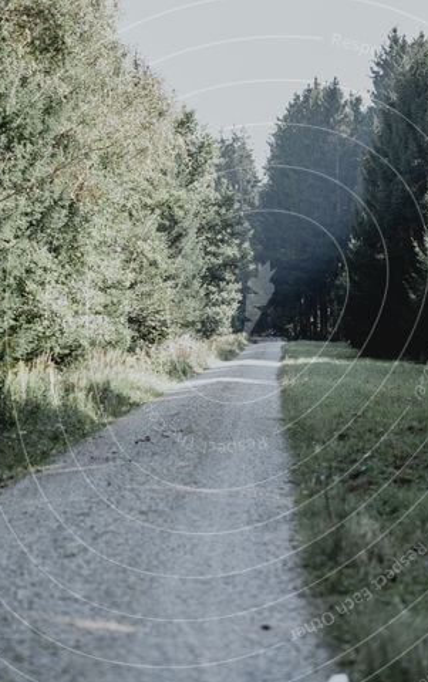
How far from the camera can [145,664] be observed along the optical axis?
559cm

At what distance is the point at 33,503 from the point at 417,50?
46.4 meters

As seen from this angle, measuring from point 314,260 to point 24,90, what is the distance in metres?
57.3

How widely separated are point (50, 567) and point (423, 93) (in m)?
40.3

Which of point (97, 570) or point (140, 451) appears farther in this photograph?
point (140, 451)

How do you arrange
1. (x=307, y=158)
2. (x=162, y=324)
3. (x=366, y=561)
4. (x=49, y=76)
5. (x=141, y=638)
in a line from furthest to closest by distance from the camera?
(x=307, y=158) → (x=162, y=324) → (x=49, y=76) → (x=366, y=561) → (x=141, y=638)

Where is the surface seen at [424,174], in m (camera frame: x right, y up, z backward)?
(11.34, 8.99, -41.60)

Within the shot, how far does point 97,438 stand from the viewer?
15192 mm

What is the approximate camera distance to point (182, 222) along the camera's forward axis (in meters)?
39.9

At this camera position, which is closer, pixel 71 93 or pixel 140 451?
pixel 140 451

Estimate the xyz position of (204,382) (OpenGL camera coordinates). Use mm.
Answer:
(-338, -1498, -28066)

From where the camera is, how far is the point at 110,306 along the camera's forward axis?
23.1 metres

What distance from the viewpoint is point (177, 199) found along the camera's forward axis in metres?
36.9

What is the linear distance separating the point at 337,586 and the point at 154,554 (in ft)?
6.78

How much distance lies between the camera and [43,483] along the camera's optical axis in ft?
36.3

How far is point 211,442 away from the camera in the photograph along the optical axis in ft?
48.4

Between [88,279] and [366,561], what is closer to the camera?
[366,561]

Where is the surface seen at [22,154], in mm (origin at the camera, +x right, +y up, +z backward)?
(-4097, 4008, -17053)

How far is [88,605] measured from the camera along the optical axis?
6.63m

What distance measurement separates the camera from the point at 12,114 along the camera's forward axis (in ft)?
41.1

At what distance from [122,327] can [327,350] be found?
25.7 m

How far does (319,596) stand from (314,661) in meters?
1.19

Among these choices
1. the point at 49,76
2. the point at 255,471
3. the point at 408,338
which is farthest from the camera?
the point at 408,338
